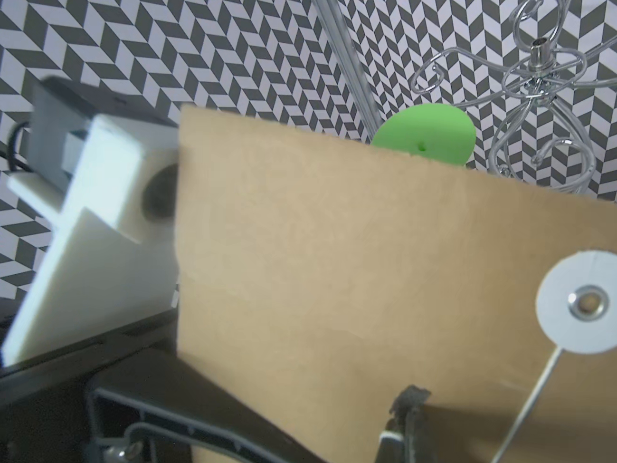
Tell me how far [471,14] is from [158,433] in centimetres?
53.5

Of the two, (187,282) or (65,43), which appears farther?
(65,43)

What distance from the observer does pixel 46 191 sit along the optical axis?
12.6 cm

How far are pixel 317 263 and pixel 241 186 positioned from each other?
0.097 feet

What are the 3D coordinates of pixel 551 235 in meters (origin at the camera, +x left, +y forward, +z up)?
(-0.056, 0.063, -0.001)

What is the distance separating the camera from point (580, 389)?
6.5 cm

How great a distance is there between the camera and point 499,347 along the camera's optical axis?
71 mm

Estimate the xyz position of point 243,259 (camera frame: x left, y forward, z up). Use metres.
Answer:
(0.018, 0.101, -0.008)

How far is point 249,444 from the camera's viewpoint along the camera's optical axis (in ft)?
0.335

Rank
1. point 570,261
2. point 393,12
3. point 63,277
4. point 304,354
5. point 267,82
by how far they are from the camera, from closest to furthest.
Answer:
point 570,261 → point 304,354 → point 63,277 → point 393,12 → point 267,82

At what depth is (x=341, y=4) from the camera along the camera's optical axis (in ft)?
2.006

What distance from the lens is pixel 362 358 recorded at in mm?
88

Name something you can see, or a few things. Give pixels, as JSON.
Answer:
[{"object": "string discs", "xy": [591, 303]}]

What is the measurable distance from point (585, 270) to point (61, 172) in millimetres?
155

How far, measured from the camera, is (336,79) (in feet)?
2.262

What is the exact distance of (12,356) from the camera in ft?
0.390

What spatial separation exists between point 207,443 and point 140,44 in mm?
522

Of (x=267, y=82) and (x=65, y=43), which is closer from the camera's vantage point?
(x=65, y=43)
